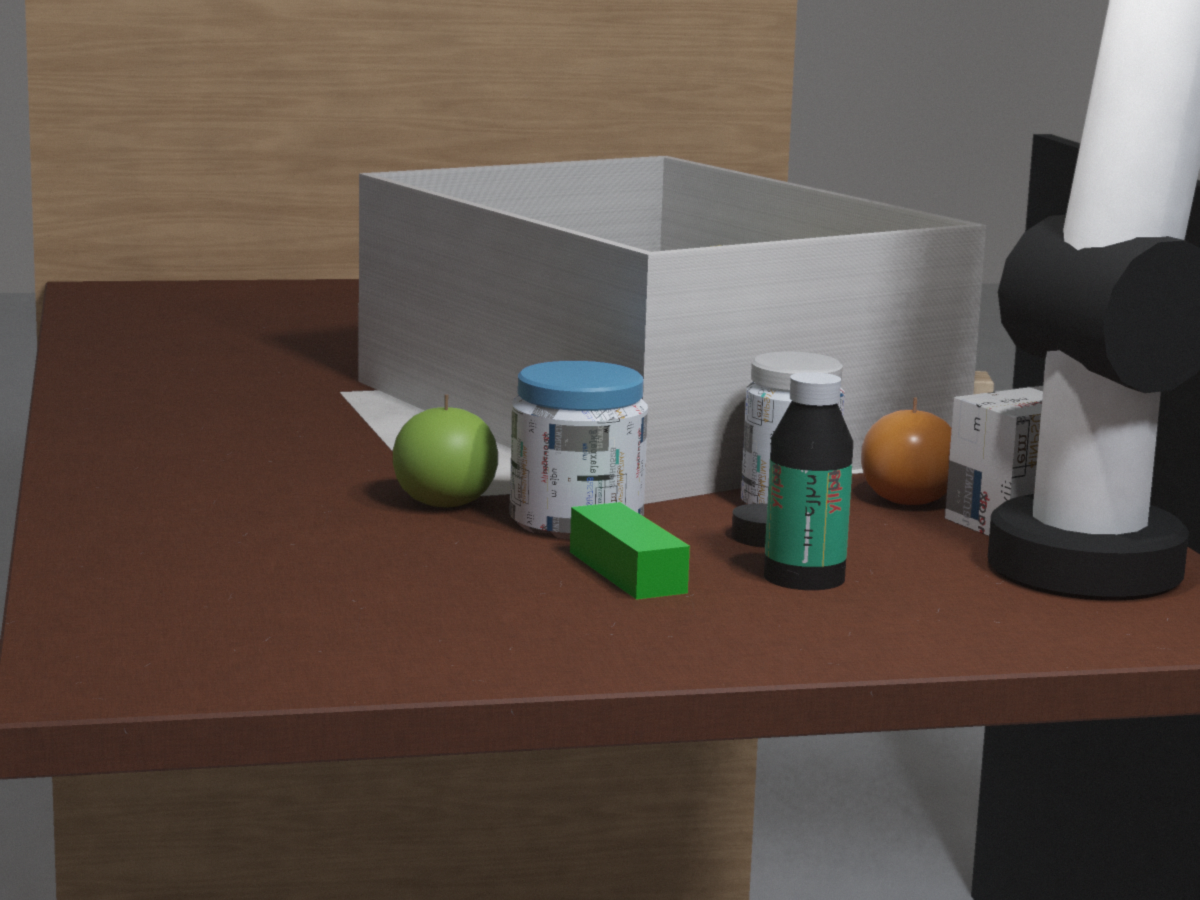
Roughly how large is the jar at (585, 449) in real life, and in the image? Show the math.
True size ≈ 8.5 cm
Opposite edges: (511, 448), (645, 451)
Size in pixels = √((645 - 511)² + (451 - 448)²) = 134 px
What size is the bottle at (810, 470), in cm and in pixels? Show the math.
True size ≈ 13.0 cm
Opposite edges: (803, 589), (816, 372)
Size in pixels = √((816 - 803)² + (589 - 372)²) = 217 px
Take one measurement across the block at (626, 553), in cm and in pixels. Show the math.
True size ≈ 4.5 cm
Opposite edges: (610, 580), (648, 520)
Size in pixels = √((648 - 610)² + (580 - 520)²) = 71 px
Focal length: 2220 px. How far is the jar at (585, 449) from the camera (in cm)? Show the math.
Distance from the camera = focal length · true size / size in pixels = 2220 · 8.5 / 134 = 140.8 cm
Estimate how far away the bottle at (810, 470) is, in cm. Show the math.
Distance from the camera = focal length · true size / size in pixels = 2220 · 13.0 / 217 = 133.0 cm
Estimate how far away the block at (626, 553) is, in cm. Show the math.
Distance from the camera = focal length · true size / size in pixels = 2220 · 4.5 / 71 = 140.7 cm
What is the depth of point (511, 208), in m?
1.848
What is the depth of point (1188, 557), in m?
1.419
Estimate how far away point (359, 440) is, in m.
1.635
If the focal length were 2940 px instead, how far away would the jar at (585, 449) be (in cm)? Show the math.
Distance from the camera = focal length · true size / size in pixels = 2940 · 8.5 / 134 = 186.5 cm
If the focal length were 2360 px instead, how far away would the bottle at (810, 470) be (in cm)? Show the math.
Distance from the camera = focal length · true size / size in pixels = 2360 · 13.0 / 217 = 141.4 cm
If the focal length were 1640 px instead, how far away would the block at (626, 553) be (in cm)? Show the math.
Distance from the camera = focal length · true size / size in pixels = 1640 · 4.5 / 71 = 103.9 cm
